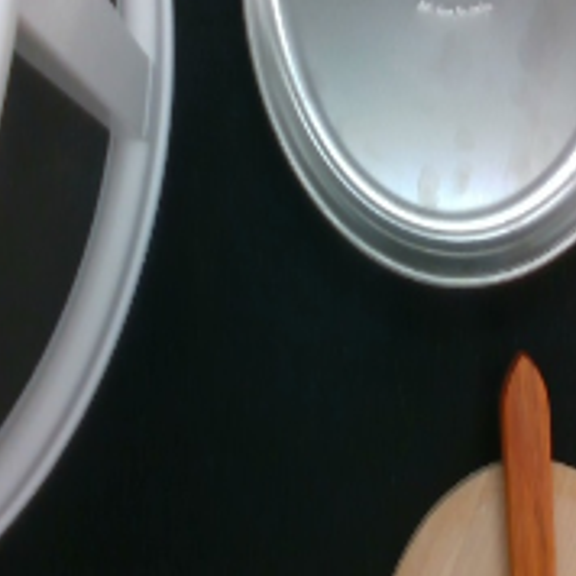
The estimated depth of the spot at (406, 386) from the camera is 31 cm.
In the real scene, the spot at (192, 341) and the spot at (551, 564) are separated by 15 cm, point to point.
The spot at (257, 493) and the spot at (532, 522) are 10 cm apart.
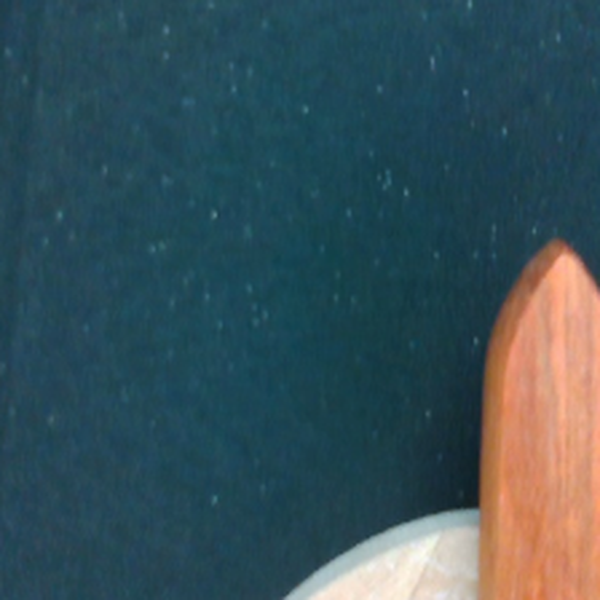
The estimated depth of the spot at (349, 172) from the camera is 11 cm.
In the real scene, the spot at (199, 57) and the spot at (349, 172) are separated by 3 cm, point to point.
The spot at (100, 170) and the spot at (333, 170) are 4 cm apart.
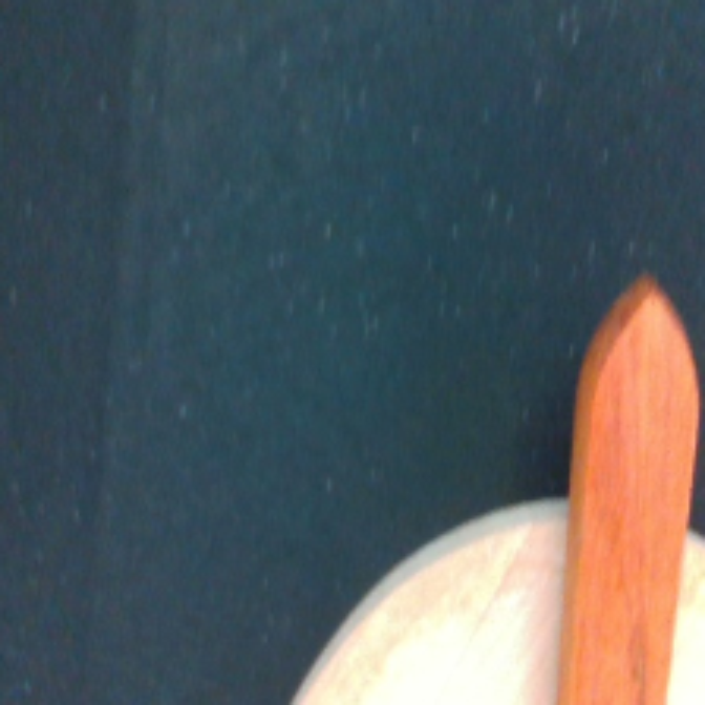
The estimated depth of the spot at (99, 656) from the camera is 14 cm.
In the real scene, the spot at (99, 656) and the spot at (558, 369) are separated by 9 cm, point to point.
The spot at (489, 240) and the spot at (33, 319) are 8 cm apart.
